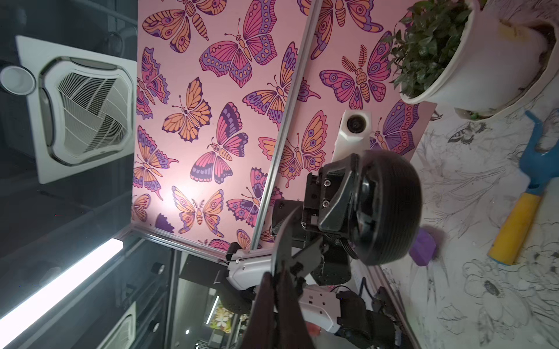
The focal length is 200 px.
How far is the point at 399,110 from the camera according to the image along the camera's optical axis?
1.983 feet

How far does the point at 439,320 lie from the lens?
370mm

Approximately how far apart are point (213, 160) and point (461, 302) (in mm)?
733

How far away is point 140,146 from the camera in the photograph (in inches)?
30.38

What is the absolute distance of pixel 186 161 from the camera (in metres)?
0.763

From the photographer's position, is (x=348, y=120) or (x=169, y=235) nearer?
(x=348, y=120)

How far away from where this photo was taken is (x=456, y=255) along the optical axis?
37.1cm

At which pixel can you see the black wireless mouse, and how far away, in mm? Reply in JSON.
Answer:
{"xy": [387, 208], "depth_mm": 92}

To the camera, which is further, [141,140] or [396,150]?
[141,140]

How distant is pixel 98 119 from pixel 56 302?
179.6 centimetres

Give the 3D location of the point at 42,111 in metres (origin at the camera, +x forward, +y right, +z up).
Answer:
(1.407, -1.668, 0.401)

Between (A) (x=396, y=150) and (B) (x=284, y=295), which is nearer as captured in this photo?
(B) (x=284, y=295)

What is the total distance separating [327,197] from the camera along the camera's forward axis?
20.4cm

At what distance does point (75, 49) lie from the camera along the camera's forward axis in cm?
149.4

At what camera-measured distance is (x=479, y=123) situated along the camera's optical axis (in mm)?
393

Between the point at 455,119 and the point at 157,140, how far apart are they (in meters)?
0.919

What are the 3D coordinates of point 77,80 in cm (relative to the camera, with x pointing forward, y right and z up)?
(155.2, -156.5, 66.9)

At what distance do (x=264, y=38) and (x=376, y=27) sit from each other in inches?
12.61
